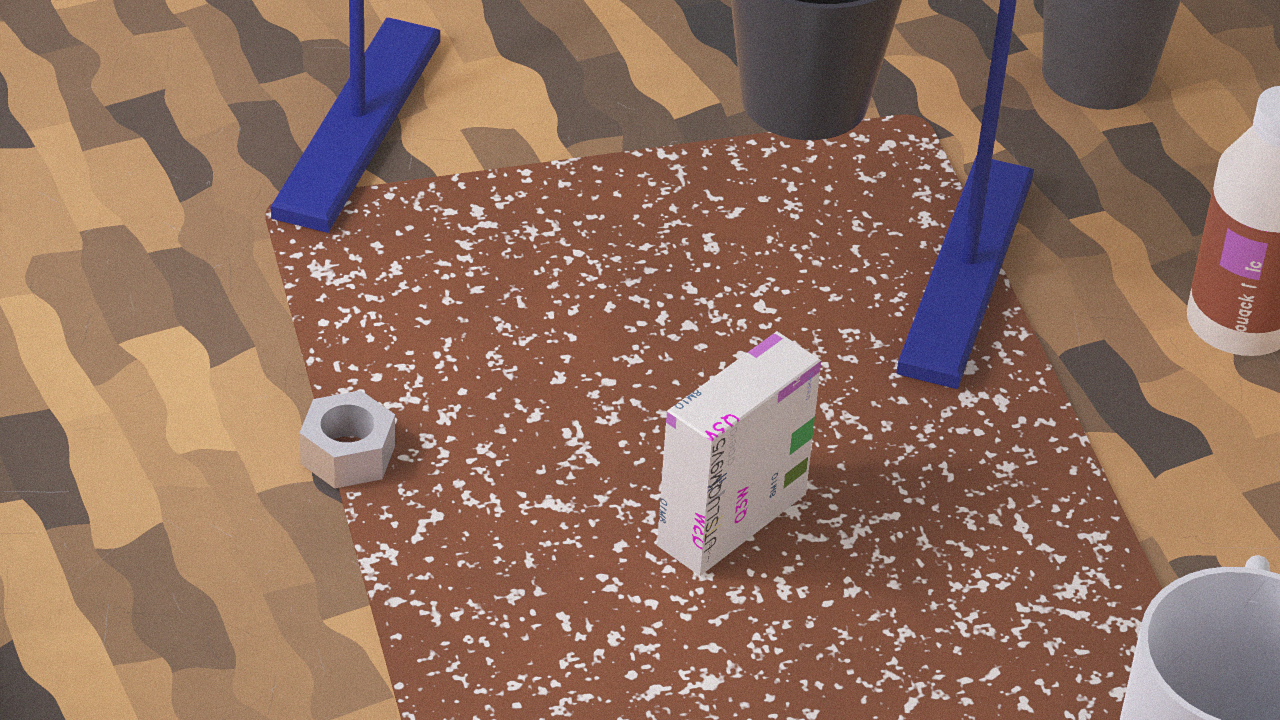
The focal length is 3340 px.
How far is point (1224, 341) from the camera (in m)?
1.603
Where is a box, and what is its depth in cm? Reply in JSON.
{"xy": [737, 452], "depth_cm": 144.7}
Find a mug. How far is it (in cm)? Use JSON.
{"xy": [1210, 648], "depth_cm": 139.1}
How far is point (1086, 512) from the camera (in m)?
1.522
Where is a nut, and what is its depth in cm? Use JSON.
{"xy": [342, 423], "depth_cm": 152.9}
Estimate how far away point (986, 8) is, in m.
1.794
